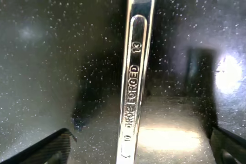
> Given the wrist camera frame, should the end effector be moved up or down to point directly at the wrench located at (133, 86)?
up
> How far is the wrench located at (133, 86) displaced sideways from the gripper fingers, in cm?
left: 0.2 cm
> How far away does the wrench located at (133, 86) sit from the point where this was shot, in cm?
about 8.0 cm
